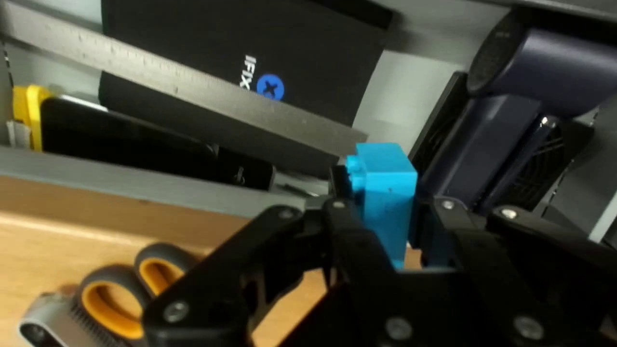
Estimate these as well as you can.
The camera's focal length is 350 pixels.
Find the real distance, not the image one, between the black case at (231, 29) and the surface at (417, 212).
0.208 metres
How much further away from here is the surface at (346, 117) than the surface at (344, 282)?
0.204 metres
What's the distance to the surface at (110, 94) from the camera position?
0.302 metres
The black case at (231, 29) and the surface at (491, 239): which is further from the camera?
the black case at (231, 29)
